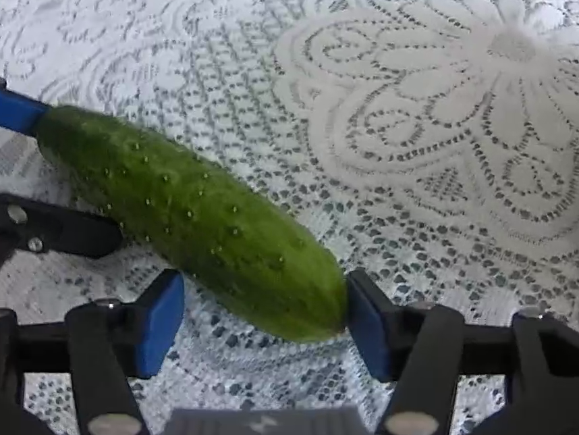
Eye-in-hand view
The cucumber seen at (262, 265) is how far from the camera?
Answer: 125 millimetres
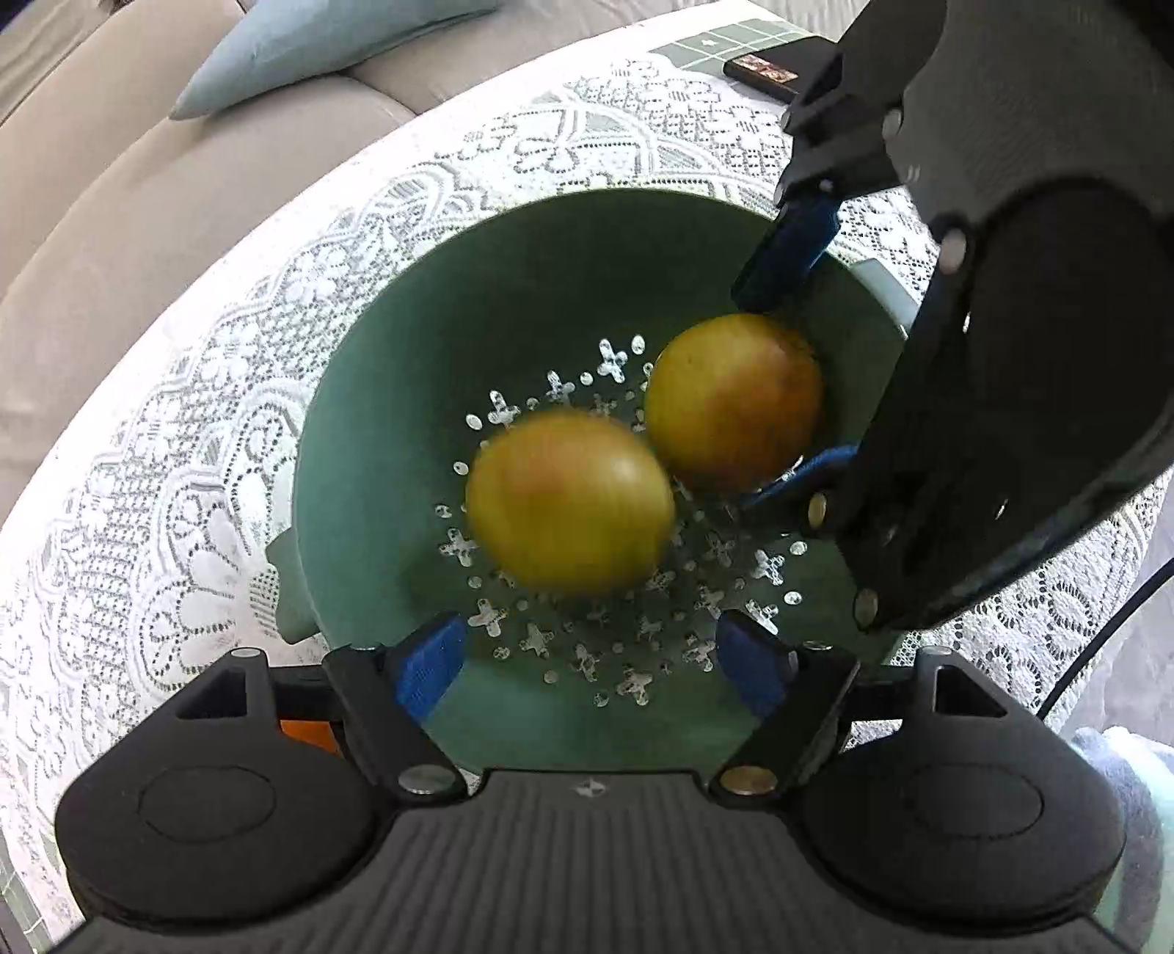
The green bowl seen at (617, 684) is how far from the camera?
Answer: 192 millimetres
